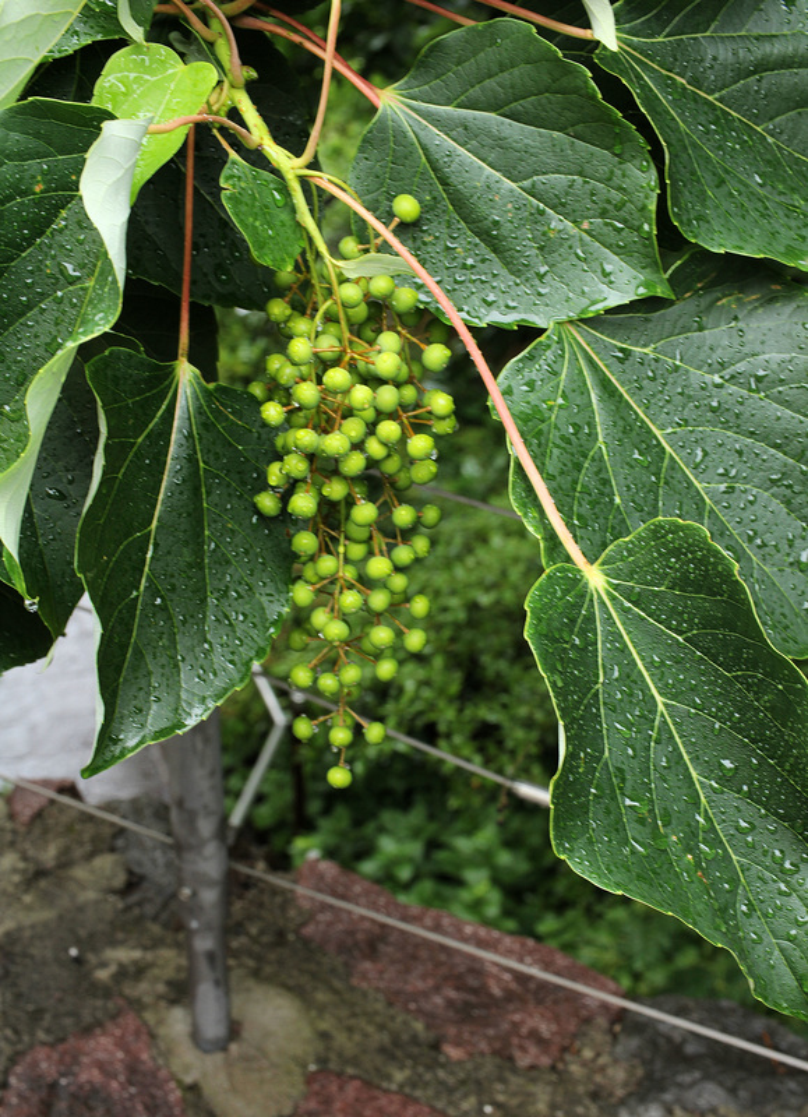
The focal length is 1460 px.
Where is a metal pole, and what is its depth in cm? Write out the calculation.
Location: (201, 873)
Opposite edges: (196, 728), (212, 1049)
Apparent size = √((212 − 196)² + (1049 − 728)²) = 321 px
Actual size ≈ 21.2 cm
Distance from the camera = focal length × actual size ÷ apparent size = 1460 × 21.2 ÷ 321 = 96.4 cm
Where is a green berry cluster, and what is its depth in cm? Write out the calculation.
Location: (353, 481)
Opposite edges: (349, 238), (349, 782)
Apparent size = 782 − 238 = 544 px
Actual size ≈ 21.5 cm
Distance from the camera = focal length × actual size ÷ apparent size = 1460 × 21.5 ÷ 544 = 57.7 cm
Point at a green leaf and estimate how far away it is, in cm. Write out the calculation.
Location: (177, 550)
Opposite edges: (169, 735), (182, 366)
Apparent size = √((182 − 169)² + (735 − 366)²) = 369 px
Actual size ≈ 14.1 cm
Distance from the camera = focal length × actual size ÷ apparent size = 1460 × 14.1 ÷ 369 = 55.8 cm
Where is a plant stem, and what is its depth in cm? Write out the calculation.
Location: (483, 373)
Opposite edges: (318, 178), (589, 571)
Apparent size = √((589 − 318)² + (571 − 178)²) = 477 px
Actual size ≈ 17.4 cm
Distance from the camera = focal length × actual size ÷ apparent size = 1460 × 17.4 ÷ 477 = 53.3 cm
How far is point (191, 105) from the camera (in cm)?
50.7
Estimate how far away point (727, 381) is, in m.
0.591
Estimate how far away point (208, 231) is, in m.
0.612
